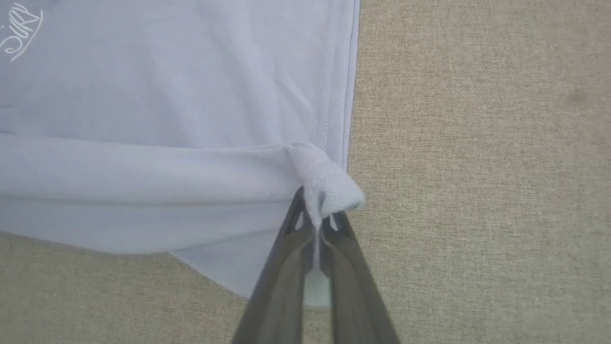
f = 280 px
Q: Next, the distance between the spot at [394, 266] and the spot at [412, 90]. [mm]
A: roughly 109 mm
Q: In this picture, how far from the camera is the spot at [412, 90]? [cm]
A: roughly 17.9 cm
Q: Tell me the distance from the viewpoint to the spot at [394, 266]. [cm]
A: roughly 15.7 cm
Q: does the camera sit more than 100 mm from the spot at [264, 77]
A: yes
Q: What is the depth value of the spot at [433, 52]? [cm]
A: roughly 18.4 cm
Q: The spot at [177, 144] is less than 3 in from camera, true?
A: no
